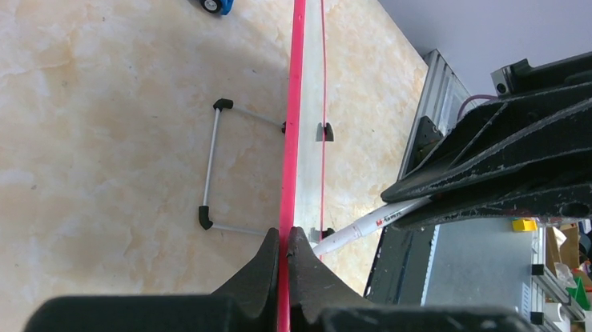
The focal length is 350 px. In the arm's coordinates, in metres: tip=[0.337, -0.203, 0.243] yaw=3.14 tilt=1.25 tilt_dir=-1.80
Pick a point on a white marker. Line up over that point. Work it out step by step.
White marker: at (392, 210)
Going straight down, the gripper lands at: (153, 271)
Offset right in the picture: about 0.064 m
Offset up in the picture: about 0.019 m
Picture right, in the arm's axes = (cos(yaw), sin(yaw)) = (cos(3.14), sin(3.14)) = (-1.000, 0.002)
Picture up, in the arm's axes = (-sin(yaw), cos(yaw)) = (-0.002, -1.000)
Move = offset right * picture right + offset up * picture up = 0.064 * (-1.000, 0.002) + 0.019 * (-0.002, -1.000) = (-0.064, -0.019) m
Goal = tip + move = (0.337, -0.203) + (-0.064, -0.019) = (0.273, -0.222) m
Length of the move = sqrt((-0.064)^2 + (-0.019)^2) = 0.067 m
Already lined up (within 0.02 m)? 0.067 >= 0.02, so no
